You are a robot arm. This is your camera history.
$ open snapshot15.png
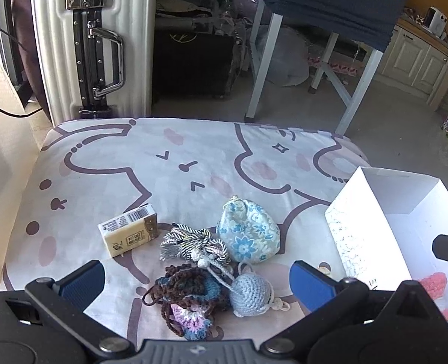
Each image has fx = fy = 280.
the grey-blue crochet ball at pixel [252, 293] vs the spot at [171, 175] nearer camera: The grey-blue crochet ball at pixel [252, 293].
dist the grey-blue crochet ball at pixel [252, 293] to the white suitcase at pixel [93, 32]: 49 cm.
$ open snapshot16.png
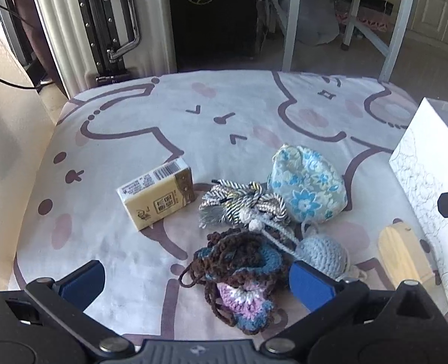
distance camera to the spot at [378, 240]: 29 cm.
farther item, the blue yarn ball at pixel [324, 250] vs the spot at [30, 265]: The spot at [30, 265].
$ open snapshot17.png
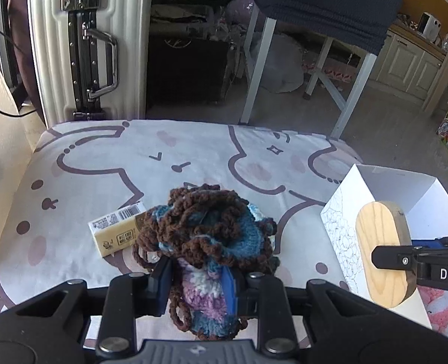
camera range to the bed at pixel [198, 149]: 52 cm.
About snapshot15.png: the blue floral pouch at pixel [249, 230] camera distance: 39 cm.
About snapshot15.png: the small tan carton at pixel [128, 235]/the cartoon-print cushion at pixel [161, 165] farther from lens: The cartoon-print cushion.
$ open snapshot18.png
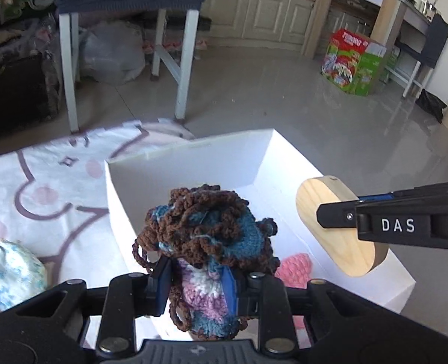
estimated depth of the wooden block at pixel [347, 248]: 19 cm.
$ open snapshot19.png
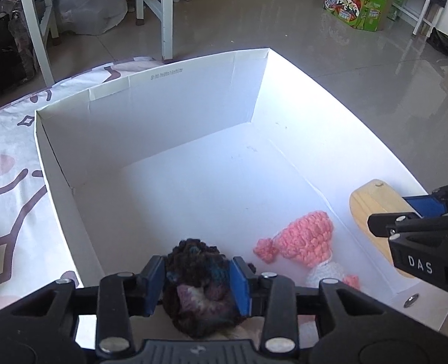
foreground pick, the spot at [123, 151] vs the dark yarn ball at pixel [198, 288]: The dark yarn ball at pixel [198, 288].
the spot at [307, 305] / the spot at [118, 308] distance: 7 cm.
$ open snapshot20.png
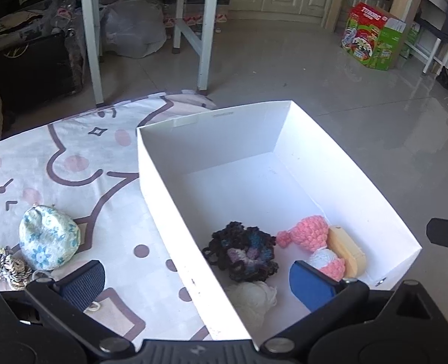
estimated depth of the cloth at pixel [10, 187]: 38 cm.
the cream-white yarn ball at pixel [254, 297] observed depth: 29 cm.
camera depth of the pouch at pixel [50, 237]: 32 cm.
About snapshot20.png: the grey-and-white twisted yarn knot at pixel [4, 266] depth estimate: 27 cm.
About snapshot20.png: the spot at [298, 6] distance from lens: 167 cm.
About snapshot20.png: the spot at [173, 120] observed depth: 36 cm.
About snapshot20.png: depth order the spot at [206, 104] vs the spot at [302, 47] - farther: The spot at [302, 47].
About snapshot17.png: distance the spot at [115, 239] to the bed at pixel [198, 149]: 25 cm.
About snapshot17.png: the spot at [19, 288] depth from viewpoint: 27 cm.
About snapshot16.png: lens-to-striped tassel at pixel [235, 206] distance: 27 cm.
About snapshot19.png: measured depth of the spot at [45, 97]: 37 cm.
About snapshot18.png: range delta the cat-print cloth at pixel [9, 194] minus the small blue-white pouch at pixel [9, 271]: 11 cm.
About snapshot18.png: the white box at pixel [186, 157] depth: 37 cm.
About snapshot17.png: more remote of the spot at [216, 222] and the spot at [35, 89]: The spot at [35, 89].
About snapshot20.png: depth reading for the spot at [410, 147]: 97 cm.
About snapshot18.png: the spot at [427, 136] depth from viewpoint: 148 cm.
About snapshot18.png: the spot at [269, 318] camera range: 7 cm.
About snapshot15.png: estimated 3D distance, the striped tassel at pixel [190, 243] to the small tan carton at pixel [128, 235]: 8 cm.
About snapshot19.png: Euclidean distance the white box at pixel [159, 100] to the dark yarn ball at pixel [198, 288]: 19 cm.
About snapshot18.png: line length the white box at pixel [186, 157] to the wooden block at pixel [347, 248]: 24 cm.
